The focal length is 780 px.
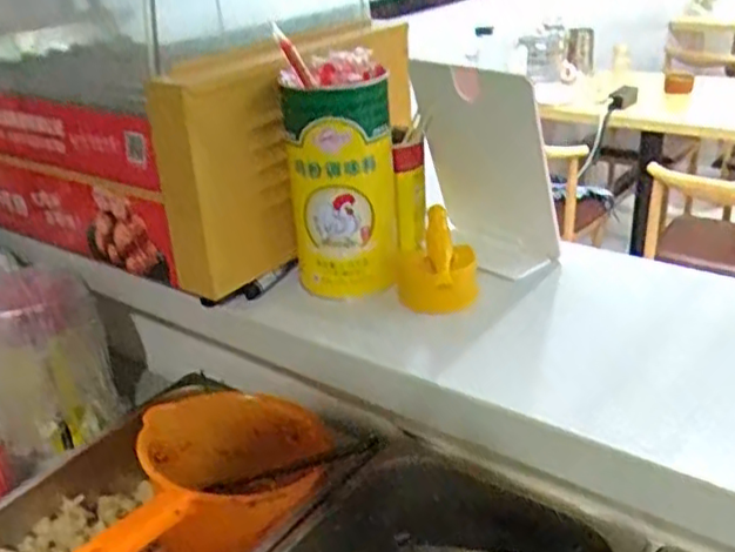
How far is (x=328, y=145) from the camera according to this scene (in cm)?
71.0

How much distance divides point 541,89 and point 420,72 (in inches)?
84.43

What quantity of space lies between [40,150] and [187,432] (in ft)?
1.09

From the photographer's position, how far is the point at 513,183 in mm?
784

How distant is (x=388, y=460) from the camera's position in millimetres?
785

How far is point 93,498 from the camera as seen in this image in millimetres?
816

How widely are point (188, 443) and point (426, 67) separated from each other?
0.46 metres

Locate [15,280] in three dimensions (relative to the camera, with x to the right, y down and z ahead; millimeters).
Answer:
(-400, 5, 886)

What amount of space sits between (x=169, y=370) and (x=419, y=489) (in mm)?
468

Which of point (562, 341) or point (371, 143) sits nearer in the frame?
point (371, 143)

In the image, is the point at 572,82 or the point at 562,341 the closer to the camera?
the point at 562,341

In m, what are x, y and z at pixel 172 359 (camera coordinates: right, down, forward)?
(-0.272, 0.117, 1.087)

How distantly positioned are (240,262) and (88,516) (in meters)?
0.30

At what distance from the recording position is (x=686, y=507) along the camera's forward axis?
0.53m

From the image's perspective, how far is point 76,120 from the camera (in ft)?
2.54

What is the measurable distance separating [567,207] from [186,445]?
182.0cm

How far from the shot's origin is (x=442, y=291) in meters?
0.70

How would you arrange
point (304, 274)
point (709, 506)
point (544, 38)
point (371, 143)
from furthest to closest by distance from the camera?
point (544, 38) → point (304, 274) → point (371, 143) → point (709, 506)

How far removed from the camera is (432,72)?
76.5 cm

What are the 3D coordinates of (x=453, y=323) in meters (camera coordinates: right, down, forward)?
(0.086, 0.047, 0.776)

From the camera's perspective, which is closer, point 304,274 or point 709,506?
point 709,506

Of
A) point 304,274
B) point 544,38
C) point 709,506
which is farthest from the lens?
point 544,38

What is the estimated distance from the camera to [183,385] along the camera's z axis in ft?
2.92
